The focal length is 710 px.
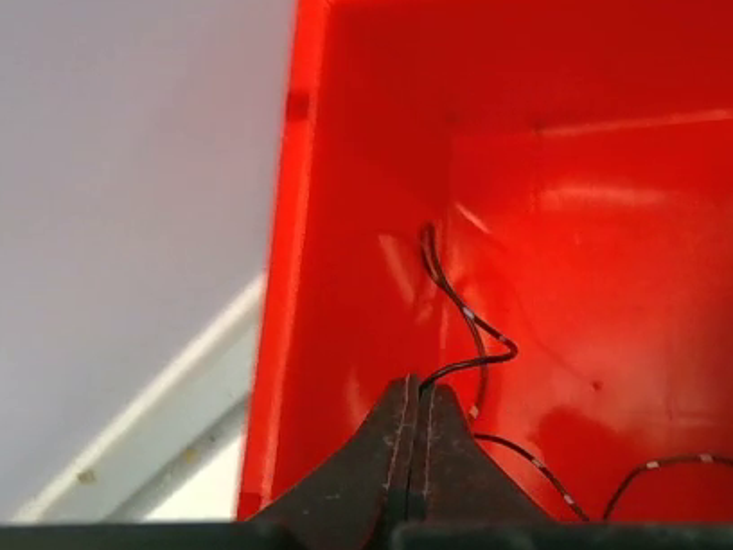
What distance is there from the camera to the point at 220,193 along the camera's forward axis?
0.229 metres

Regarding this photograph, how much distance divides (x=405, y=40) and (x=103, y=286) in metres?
0.126

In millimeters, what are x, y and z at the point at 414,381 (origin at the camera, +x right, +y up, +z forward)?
(10, -21, 139)

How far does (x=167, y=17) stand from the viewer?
175 mm

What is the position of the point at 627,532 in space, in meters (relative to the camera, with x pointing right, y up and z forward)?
(0.012, -0.012, 0.032)

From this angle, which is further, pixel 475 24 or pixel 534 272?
pixel 534 272

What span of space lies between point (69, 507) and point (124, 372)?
7.7 centimetres

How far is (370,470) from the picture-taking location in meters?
0.094

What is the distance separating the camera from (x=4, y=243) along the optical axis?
20.4 centimetres

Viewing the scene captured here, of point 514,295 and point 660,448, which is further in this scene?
point 514,295

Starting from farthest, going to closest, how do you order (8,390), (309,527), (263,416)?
(8,390) > (263,416) > (309,527)

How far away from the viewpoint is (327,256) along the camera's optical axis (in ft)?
0.555

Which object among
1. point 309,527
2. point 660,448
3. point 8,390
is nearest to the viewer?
point 309,527

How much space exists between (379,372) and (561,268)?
6.2 centimetres

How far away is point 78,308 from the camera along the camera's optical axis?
23.7 cm

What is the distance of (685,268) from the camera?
0.184 meters

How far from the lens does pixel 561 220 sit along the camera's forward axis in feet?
0.669

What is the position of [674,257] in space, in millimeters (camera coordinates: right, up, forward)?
(85, 5, 186)

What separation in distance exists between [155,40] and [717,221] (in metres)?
0.151

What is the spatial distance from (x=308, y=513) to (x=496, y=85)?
143 millimetres

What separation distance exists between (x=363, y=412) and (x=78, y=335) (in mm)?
118

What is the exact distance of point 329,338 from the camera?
16.9cm
